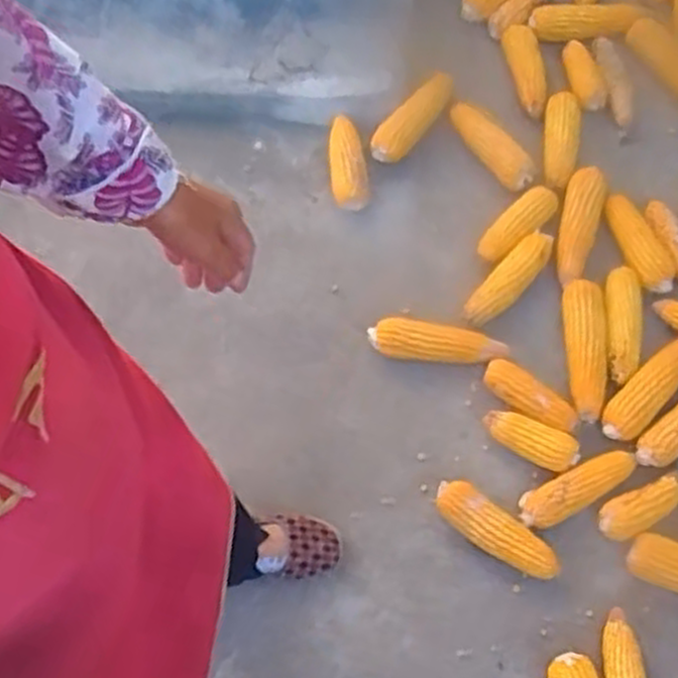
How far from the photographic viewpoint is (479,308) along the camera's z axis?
124.5 centimetres

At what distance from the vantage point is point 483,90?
150.9cm

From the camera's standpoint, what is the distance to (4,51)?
0.436 meters

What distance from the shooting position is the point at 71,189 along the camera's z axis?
534 millimetres

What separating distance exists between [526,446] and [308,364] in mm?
369

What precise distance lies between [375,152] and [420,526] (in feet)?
2.110

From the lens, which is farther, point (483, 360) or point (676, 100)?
point (676, 100)

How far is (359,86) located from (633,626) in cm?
101.1

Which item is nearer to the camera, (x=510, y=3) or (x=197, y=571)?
(x=197, y=571)

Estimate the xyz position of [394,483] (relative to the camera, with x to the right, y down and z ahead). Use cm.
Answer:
(8.7, 21.8, 119.0)

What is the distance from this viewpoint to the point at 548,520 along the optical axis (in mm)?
1097

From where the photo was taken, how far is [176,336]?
133.2 centimetres

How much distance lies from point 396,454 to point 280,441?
0.590ft

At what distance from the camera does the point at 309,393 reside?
1.272 metres

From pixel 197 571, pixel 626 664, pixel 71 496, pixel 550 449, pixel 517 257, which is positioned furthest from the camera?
pixel 517 257

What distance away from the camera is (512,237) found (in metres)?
1.290

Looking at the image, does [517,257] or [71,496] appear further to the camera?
[517,257]

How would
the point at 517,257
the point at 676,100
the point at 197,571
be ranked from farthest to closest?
the point at 676,100
the point at 517,257
the point at 197,571

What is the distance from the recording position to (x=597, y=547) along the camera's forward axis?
1070 mm

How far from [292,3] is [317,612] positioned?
44.11 inches

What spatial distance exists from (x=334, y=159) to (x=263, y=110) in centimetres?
17.9

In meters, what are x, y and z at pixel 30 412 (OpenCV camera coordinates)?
(-0.133, 0.034, 0.386)

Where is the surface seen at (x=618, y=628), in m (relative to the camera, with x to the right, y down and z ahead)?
(0.379, 0.394, 1.018)
